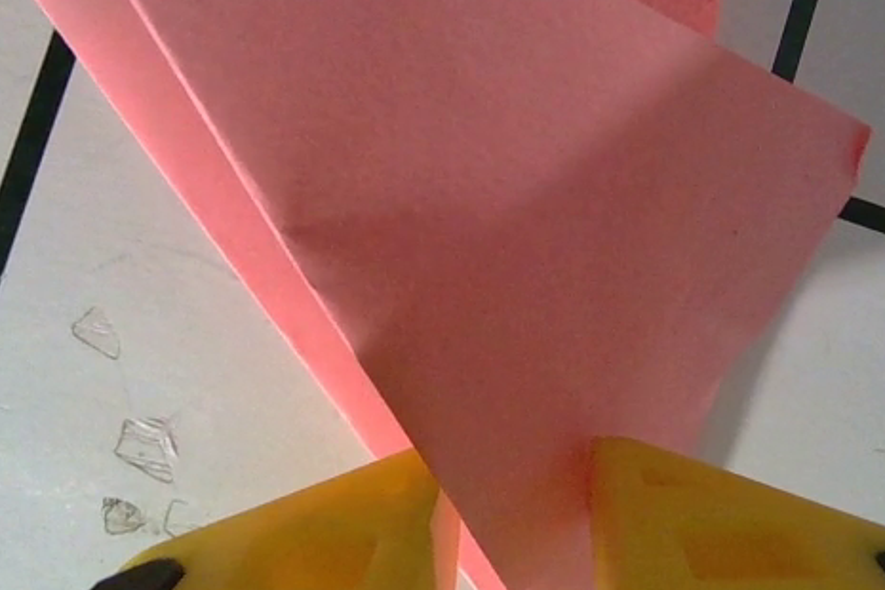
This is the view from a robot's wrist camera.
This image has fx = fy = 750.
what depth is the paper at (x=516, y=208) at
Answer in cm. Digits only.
8.0
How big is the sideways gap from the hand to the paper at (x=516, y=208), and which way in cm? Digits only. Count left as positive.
0.1
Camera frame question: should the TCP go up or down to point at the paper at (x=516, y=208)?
up
